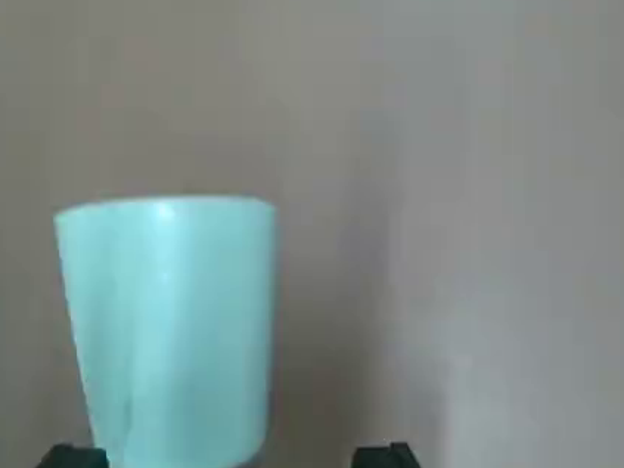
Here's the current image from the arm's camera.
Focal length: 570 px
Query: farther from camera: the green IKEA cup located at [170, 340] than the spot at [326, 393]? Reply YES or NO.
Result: NO
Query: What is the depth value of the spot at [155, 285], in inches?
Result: 6.3 in
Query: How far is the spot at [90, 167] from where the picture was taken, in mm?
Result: 234 mm
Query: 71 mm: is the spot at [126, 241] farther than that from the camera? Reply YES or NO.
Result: YES
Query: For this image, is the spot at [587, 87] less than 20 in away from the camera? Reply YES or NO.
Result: YES
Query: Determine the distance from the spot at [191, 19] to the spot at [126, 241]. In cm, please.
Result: 12.6 cm
